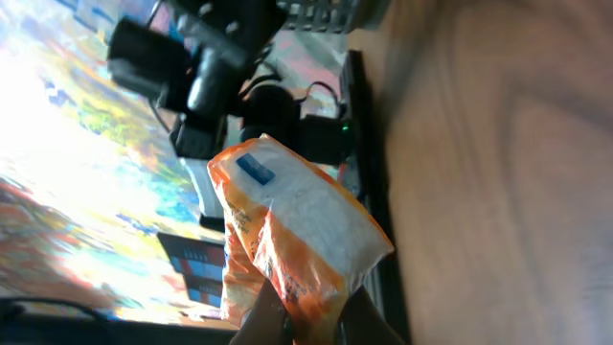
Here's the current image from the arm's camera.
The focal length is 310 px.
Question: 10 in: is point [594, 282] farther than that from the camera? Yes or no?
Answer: No

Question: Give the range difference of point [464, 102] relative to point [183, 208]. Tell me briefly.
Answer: Roughly -54.5 in.

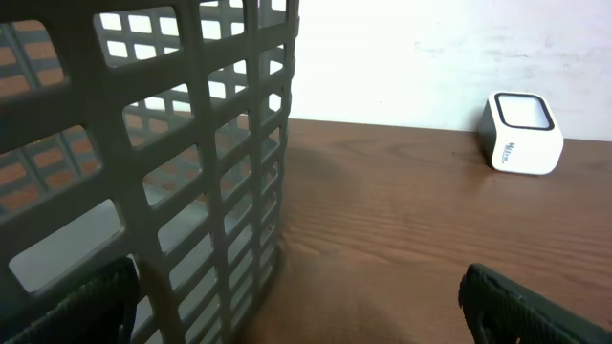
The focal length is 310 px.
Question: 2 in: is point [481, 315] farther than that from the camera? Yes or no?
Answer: Yes

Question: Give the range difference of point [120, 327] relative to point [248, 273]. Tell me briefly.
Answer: Roughly -4.8 in.

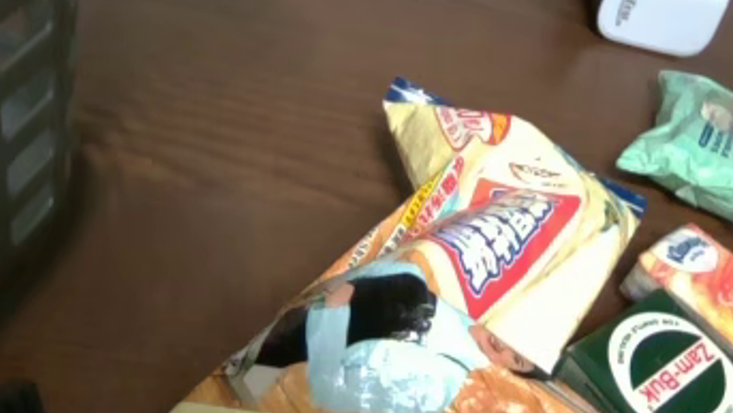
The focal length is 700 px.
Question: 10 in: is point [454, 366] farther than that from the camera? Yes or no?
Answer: No

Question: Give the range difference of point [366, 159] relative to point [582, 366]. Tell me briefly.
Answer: Roughly 3.3 in.

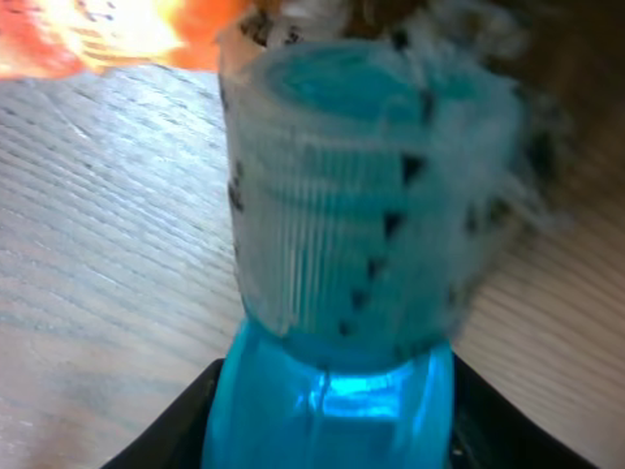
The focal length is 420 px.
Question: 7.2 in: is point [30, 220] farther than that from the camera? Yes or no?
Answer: No

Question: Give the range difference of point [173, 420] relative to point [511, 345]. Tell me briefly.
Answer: Roughly -2.3 in.

